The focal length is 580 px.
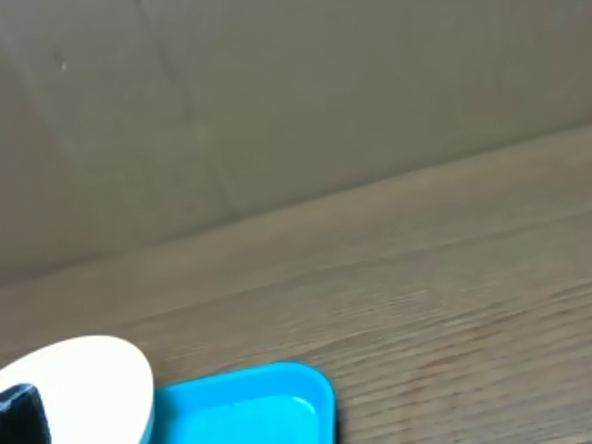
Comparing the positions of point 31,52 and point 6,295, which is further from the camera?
point 6,295

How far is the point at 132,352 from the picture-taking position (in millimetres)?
410

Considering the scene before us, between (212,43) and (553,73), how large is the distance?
1.060 ft

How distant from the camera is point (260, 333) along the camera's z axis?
451mm

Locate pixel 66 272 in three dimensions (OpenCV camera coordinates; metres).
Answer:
(-0.270, 0.059, 0.694)

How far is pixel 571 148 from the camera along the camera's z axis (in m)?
0.529

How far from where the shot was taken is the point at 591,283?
369 mm

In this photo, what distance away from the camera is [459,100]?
0.549 metres

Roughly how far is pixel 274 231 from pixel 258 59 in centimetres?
17.3

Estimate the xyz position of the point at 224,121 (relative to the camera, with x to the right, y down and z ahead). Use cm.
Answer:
(-7.2, -10.3, 58.8)

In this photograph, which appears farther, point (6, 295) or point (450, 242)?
point (6, 295)

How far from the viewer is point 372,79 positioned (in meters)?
0.548

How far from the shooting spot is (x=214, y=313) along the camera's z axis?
499 mm

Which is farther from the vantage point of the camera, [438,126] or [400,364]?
[438,126]

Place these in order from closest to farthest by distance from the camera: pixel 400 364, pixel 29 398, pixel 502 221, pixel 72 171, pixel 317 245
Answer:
pixel 29 398 < pixel 400 364 < pixel 502 221 < pixel 317 245 < pixel 72 171

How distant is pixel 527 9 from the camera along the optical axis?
49.9 cm

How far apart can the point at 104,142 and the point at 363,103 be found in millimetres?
276

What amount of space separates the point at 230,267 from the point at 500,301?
27.0 cm

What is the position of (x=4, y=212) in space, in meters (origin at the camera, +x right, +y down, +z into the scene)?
(-0.335, -0.012, 0.677)

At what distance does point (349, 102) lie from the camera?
0.562m

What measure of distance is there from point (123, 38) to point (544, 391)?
47.1cm

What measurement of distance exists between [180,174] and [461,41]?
12.51 inches

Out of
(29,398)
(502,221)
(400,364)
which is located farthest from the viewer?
(502,221)
